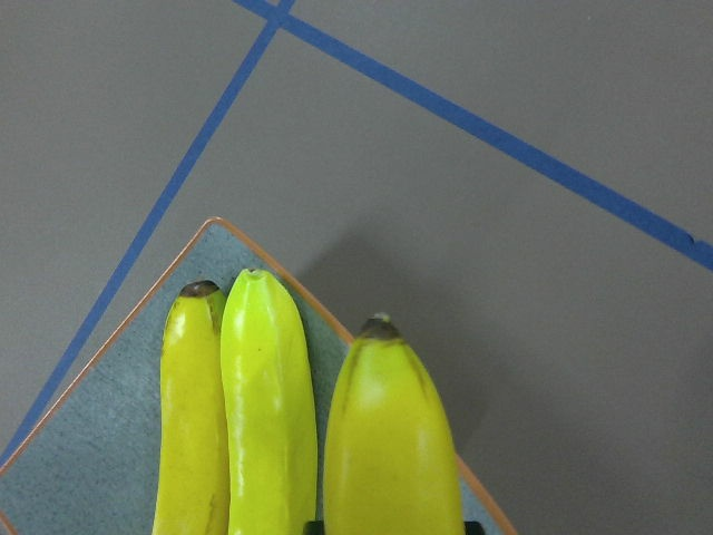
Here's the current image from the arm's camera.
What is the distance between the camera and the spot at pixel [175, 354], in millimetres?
234 mm.

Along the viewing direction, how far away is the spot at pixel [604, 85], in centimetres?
26 cm.

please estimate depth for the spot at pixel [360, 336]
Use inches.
6 in.

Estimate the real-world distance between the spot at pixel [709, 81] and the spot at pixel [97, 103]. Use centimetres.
38 cm.

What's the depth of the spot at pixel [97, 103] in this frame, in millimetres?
374 mm.

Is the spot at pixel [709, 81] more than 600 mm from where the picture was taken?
No.

